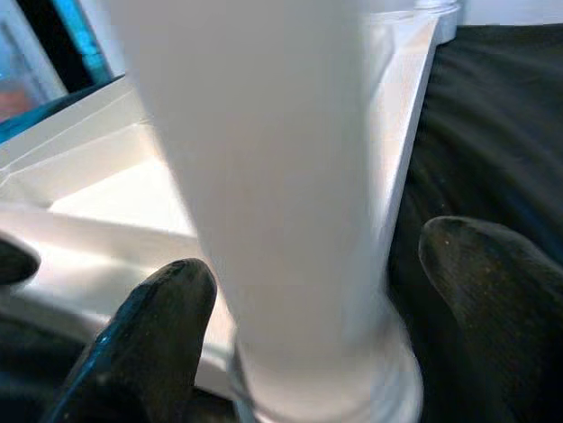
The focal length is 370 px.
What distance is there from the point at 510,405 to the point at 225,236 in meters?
0.063

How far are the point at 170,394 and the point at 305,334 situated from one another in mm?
32

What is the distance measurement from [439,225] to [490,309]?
2.9 centimetres

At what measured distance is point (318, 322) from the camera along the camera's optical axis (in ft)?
0.277

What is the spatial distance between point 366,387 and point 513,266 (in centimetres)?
4.9

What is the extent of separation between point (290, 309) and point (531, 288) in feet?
0.154

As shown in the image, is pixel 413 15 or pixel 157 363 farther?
pixel 413 15

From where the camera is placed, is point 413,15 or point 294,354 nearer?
point 294,354

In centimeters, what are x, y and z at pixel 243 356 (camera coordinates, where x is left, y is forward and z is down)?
(1.1, 10.2, 4.0)

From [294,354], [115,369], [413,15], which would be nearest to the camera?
[115,369]

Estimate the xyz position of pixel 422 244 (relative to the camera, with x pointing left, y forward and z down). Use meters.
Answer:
(-0.039, 0.101, 0.009)

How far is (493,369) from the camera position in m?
0.072

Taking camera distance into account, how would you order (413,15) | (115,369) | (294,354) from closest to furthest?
(115,369) < (294,354) < (413,15)

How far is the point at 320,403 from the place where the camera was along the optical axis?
0.093 m

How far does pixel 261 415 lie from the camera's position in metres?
0.099

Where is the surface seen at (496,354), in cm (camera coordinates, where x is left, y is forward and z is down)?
(-4.2, 7.1, 2.8)

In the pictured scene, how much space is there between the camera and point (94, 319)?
6.49 inches

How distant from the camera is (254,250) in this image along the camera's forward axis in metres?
0.075

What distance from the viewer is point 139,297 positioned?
0.073 metres

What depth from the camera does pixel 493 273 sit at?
7.2 cm

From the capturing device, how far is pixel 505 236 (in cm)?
7.5

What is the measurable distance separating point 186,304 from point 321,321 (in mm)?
31
